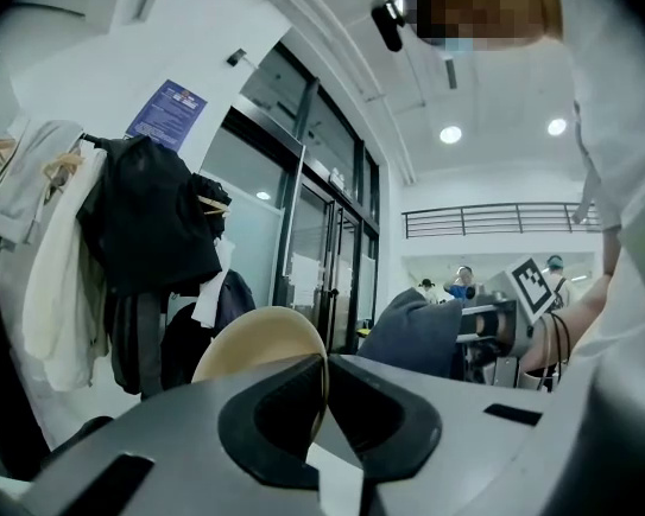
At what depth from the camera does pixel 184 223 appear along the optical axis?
47.2cm

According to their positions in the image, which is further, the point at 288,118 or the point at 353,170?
the point at 353,170

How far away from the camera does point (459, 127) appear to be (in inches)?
117.31

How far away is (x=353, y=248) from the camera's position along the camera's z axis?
9.579 feet

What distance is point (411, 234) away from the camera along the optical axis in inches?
175.99

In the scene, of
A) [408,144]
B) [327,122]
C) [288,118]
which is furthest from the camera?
[408,144]

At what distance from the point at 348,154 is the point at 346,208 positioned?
1.39 metres

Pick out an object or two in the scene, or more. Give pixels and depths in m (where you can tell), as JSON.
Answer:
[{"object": "bowl", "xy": [258, 344], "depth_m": 0.127}, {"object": "cloth", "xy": [423, 337]}]

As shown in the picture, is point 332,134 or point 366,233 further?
point 366,233

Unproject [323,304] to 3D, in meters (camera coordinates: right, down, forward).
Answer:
(0.016, 0.577, 2.180)

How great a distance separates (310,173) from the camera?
2.06 meters

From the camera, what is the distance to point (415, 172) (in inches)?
184.56

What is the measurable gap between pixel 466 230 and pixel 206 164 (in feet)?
16.52

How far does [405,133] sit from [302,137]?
3127mm

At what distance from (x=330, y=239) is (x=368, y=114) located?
2933 millimetres

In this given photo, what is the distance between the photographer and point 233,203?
1354mm

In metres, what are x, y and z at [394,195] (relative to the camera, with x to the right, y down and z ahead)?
(1.820, -1.603, 4.263)

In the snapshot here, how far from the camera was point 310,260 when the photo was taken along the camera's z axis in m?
2.04
